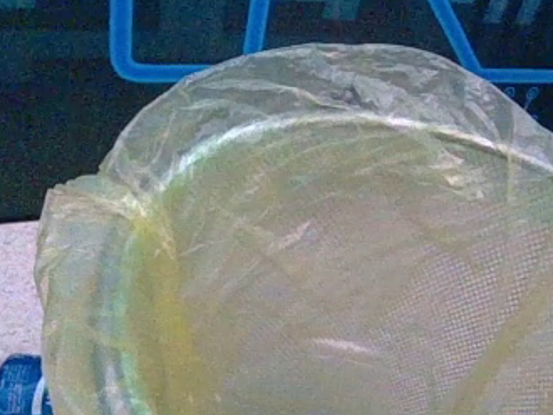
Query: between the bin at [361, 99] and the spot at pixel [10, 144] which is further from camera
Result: The spot at pixel [10, 144].
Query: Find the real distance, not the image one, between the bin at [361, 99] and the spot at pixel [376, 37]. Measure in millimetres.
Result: 340 mm.
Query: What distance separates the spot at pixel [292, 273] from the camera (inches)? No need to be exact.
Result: 14 in.
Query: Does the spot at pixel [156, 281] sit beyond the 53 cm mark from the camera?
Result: No.
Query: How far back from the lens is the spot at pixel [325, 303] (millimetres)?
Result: 392 mm.
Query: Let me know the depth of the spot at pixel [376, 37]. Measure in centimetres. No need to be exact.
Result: 63 cm.
